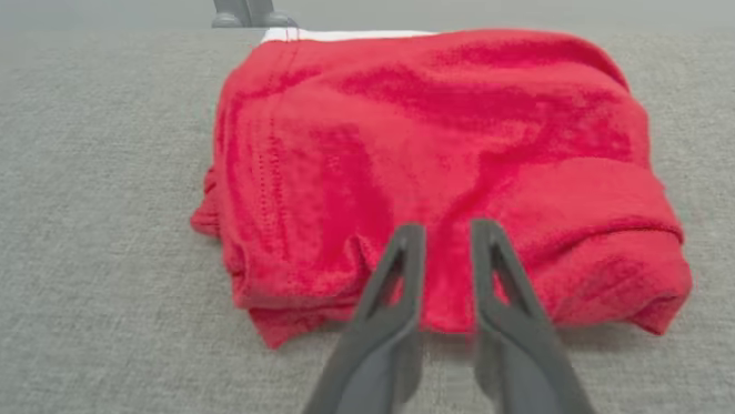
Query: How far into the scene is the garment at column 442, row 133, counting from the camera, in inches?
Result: 7.4
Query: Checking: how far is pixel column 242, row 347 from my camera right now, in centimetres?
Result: 17.6
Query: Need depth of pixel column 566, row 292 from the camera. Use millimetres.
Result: 143
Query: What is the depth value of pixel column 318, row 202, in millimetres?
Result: 173
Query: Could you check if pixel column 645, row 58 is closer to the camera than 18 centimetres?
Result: No
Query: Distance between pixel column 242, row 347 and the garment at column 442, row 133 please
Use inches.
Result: 3.8
